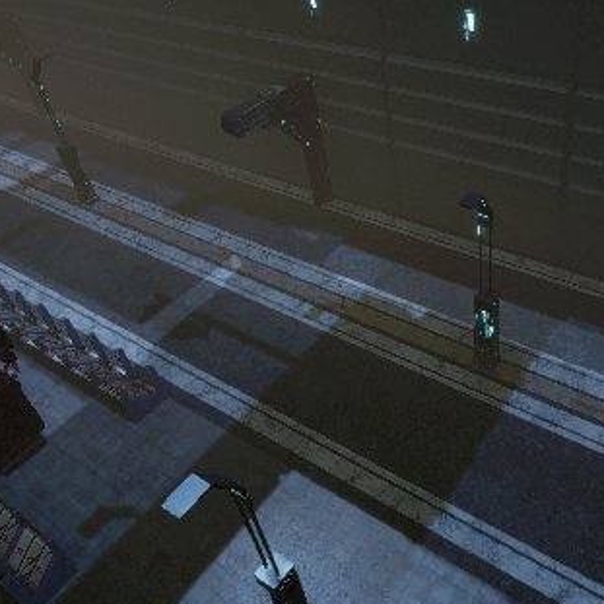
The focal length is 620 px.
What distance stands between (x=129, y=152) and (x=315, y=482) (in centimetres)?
1967

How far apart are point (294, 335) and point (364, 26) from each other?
9.40 metres

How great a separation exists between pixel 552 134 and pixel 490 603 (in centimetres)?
1134

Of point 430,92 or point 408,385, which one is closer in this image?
point 408,385

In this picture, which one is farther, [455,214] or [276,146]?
[276,146]

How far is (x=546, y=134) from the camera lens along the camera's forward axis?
15733 millimetres

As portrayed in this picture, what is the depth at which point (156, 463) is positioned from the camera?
638 inches

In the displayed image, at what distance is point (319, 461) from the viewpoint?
15190 millimetres

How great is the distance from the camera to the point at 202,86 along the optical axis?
80.8 feet

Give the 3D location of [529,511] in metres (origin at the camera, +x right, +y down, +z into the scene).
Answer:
(4.90, 4.46, 13.05)

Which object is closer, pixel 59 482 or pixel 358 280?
pixel 59 482

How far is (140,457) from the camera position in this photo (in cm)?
1643

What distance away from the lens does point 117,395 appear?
17075mm

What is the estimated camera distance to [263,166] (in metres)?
25.6

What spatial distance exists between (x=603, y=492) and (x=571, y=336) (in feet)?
15.3

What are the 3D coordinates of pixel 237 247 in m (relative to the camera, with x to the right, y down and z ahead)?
(-2.04, -1.97, 22.26)

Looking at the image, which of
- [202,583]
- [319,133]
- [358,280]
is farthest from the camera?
[319,133]

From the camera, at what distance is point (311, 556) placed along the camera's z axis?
1356 centimetres

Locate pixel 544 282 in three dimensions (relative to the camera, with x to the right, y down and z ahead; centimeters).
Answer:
(743, -59, 1799)

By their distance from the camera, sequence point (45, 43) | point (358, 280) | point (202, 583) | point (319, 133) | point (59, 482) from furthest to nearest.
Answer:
1. point (45, 43)
2. point (319, 133)
3. point (358, 280)
4. point (59, 482)
5. point (202, 583)

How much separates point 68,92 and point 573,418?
28420mm

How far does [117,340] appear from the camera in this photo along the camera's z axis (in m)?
19.8

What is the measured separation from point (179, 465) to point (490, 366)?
7.93 meters
